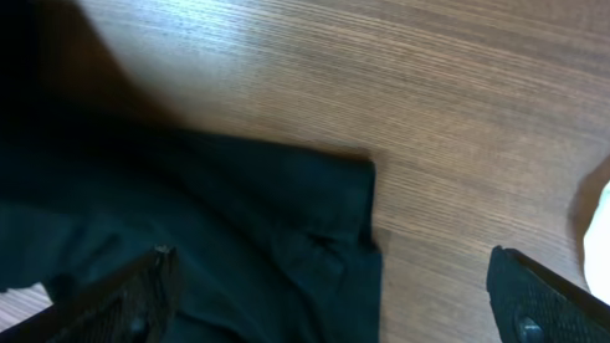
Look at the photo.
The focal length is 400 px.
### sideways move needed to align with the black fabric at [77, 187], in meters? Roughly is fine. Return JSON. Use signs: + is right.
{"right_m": -0.20}

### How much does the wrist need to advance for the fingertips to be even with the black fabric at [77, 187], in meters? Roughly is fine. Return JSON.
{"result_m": 0.18}

